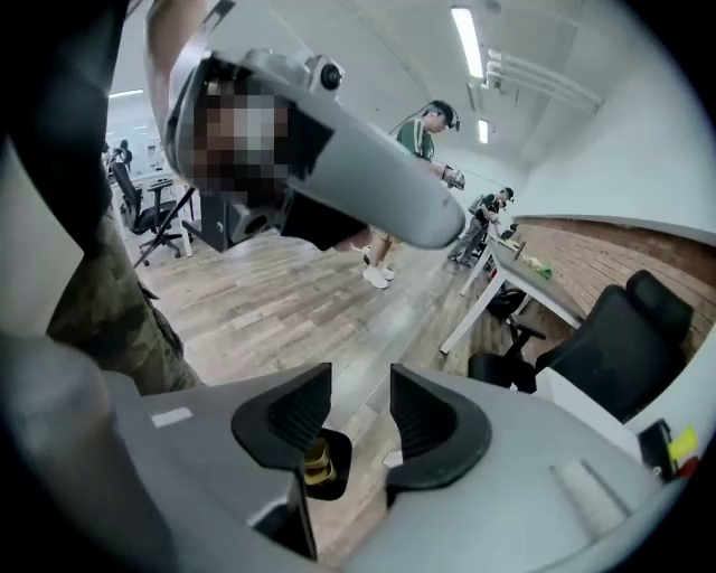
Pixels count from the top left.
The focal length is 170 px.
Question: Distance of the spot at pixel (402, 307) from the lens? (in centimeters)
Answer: 148.3 centimeters or so.

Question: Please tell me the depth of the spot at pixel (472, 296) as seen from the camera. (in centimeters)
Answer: Depth: 205.2 centimeters.

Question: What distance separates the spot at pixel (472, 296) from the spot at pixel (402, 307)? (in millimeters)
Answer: 1292 millimeters or so.

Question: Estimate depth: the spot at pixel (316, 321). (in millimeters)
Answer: That's 1111 millimeters.

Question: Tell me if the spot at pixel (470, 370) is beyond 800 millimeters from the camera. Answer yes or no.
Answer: No

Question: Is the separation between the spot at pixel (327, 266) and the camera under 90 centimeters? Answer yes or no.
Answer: No

